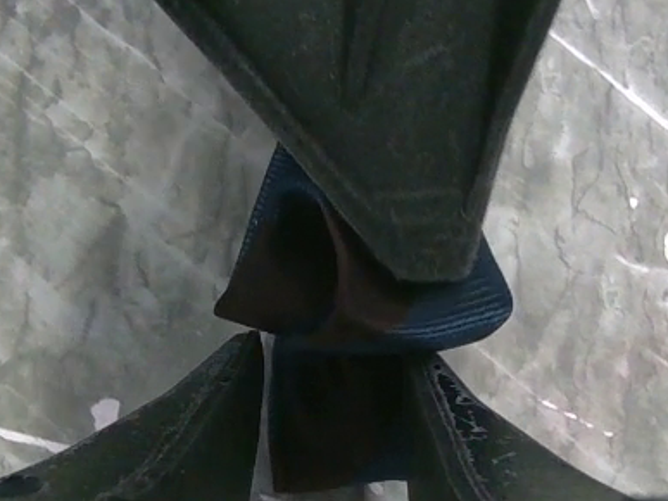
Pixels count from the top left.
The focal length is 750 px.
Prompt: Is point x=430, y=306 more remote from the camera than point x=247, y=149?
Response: No.

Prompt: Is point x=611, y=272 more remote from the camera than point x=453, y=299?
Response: Yes.

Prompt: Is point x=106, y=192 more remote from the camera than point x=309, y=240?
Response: Yes.

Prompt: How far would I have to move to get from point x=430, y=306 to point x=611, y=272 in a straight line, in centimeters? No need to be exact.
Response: Somewhere around 8 centimeters.

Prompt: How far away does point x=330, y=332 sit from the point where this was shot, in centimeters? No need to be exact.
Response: The camera is 13 centimeters from point x=330, y=332.

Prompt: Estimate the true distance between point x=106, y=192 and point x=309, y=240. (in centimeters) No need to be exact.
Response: My estimate is 6 centimeters.

